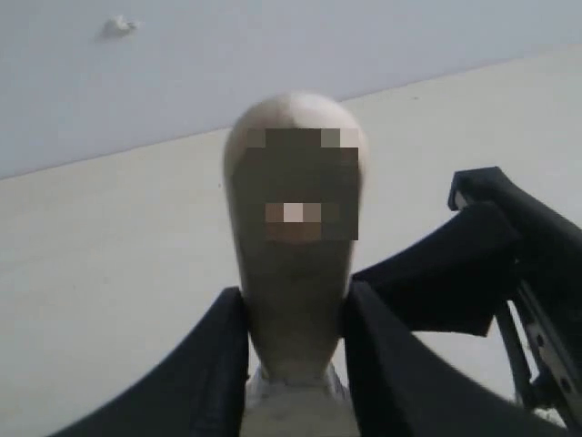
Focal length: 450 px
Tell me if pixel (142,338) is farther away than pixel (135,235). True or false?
False.
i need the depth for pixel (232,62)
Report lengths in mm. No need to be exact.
397 mm.
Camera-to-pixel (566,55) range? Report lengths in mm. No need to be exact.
567 mm.
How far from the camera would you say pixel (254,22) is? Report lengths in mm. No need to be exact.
375 mm.
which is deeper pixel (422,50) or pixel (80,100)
Pixel (422,50).
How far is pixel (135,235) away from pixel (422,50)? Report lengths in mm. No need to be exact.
344 mm.
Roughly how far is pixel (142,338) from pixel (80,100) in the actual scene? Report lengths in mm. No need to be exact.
198 mm.
